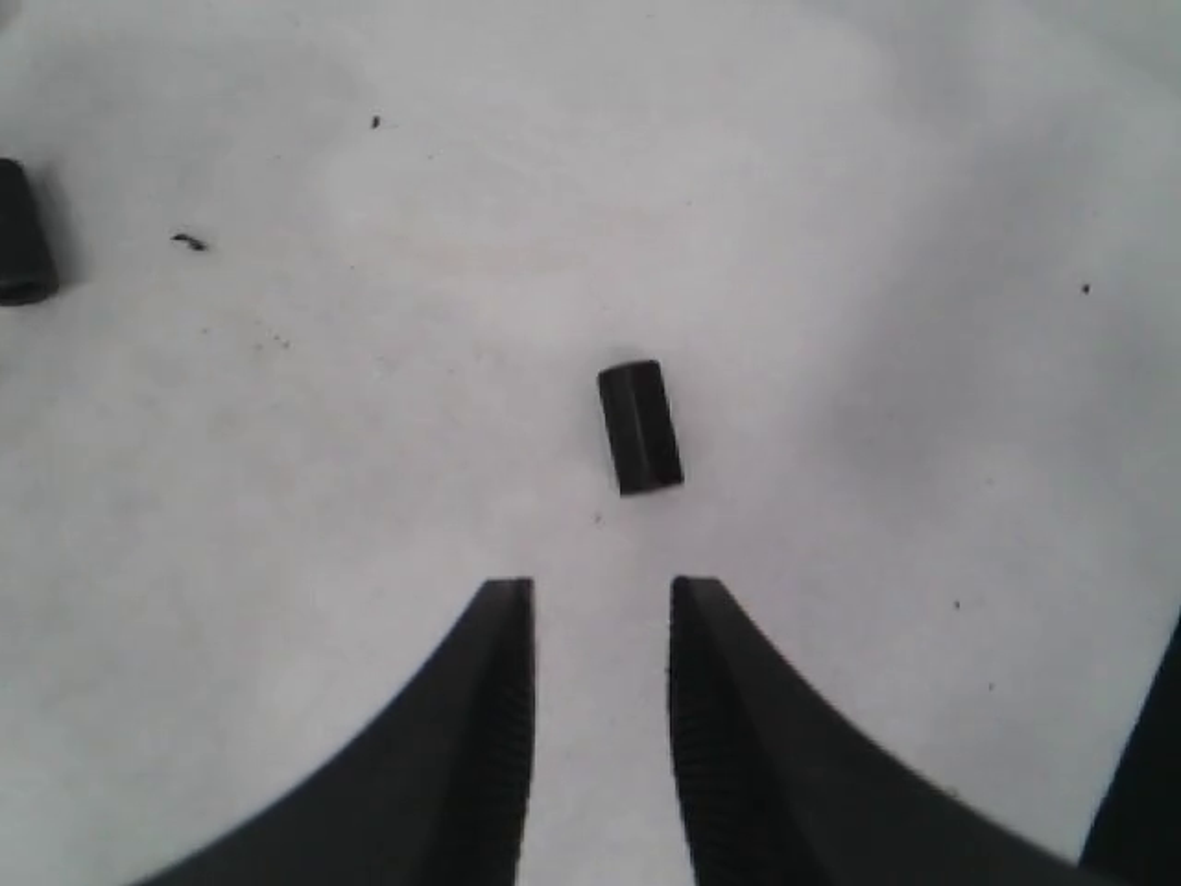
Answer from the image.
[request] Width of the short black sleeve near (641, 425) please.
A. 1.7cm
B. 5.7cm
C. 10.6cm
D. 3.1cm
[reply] A
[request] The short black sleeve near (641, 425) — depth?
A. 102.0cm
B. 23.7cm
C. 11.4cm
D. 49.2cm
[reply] B
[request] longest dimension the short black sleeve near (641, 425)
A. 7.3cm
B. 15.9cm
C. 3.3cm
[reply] C
